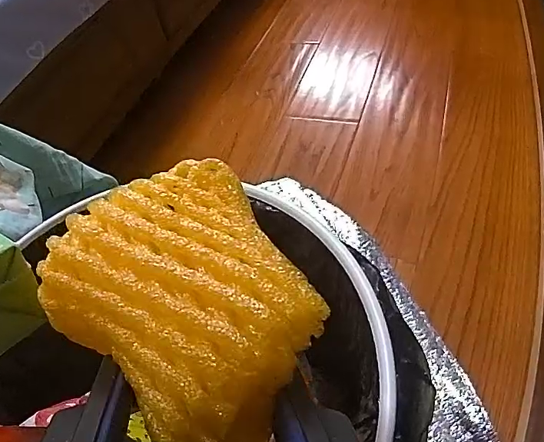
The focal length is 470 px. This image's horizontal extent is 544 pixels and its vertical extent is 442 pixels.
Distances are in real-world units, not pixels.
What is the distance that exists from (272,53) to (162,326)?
104.1cm

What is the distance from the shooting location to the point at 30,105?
0.70 m

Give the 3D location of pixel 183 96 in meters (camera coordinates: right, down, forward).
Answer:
(-0.191, -0.278, 1.015)

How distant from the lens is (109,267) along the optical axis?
11.0cm

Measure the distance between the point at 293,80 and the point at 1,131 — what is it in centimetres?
72.6

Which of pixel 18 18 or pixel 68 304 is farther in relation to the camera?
pixel 18 18

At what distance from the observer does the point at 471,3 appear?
105.5cm

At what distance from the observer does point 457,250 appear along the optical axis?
0.65m

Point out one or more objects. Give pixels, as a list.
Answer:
- yellow foam net (185, 312)

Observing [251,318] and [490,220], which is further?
[490,220]

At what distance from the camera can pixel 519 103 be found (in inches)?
31.75

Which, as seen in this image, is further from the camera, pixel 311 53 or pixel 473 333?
pixel 311 53

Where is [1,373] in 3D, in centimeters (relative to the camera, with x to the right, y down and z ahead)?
(-12.6, 7.2, 18.9)

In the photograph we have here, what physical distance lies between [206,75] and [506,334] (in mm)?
825

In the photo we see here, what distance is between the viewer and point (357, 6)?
112.5 centimetres

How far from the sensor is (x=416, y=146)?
0.79 meters

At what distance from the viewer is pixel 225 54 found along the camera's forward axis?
3.582 ft

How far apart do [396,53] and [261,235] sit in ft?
3.17
